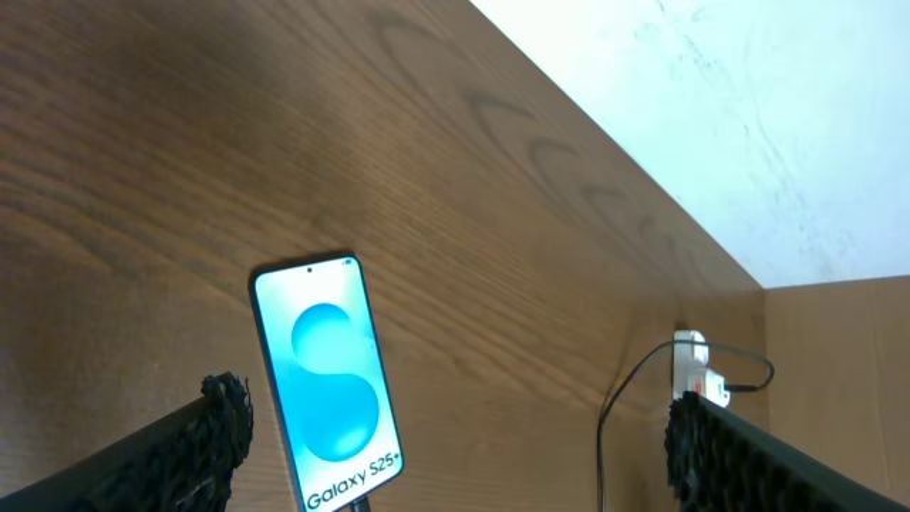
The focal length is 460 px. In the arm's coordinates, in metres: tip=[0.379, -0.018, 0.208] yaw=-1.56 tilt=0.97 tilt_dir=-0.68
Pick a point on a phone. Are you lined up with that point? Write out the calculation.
Phone: pixel (307, 290)
Where the gripper would land if it went straight down: (184, 384)
Gap right in the image ≈ 0.061 m
Gap up in the image ≈ 0.058 m
Image right, in the arm's axes = (cos(yaw), sin(yaw)) = (cos(-1.56), sin(-1.56)) = (0.011, -1.000)
Image up, in the arm's axes = (-sin(yaw), cos(yaw)) = (1.000, 0.011)
Move = gap right * image right + gap up * image up = 0.061 * (0.011, -1.000) + 0.058 * (1.000, 0.011) = (0.059, -0.060) m
New position = tip + move = (0.379, -0.018) + (0.059, -0.060) = (0.438, -0.078) m
Length of the move = sqrt(0.059^2 + (-0.060)^2) = 0.084 m
Lined up (within 0.02 m)? 0.084 >= 0.02, so no
